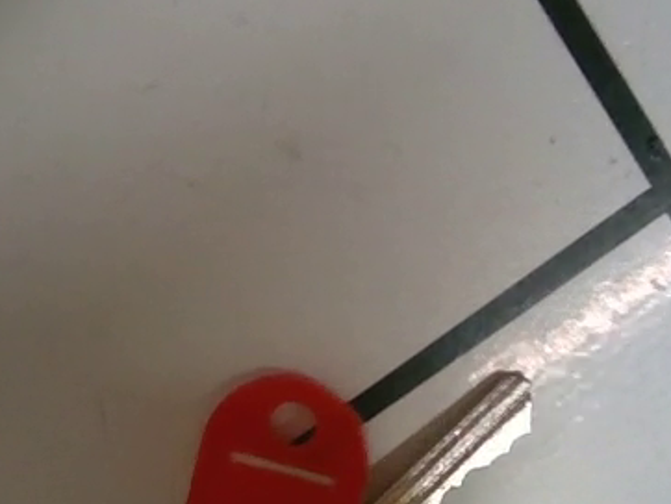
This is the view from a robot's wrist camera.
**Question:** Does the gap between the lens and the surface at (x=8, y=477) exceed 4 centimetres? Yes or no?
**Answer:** yes

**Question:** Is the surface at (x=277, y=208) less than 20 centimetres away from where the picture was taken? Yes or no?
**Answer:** yes

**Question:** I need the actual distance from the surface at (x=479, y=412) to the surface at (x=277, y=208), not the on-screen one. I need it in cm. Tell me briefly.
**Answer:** About 3.8 centimetres apart.

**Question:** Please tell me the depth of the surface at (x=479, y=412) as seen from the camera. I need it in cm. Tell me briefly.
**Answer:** Approximately 9.8 centimetres.

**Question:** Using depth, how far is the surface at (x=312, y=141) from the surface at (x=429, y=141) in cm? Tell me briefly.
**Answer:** Estimated: 1.4 centimetres.

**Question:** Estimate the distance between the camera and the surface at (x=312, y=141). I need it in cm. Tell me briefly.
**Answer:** That's 9.0 centimetres.

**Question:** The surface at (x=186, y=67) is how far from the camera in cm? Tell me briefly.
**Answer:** 8.7 centimetres or so.

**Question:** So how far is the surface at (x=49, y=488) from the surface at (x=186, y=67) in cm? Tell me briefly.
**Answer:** About 5.8 centimetres.

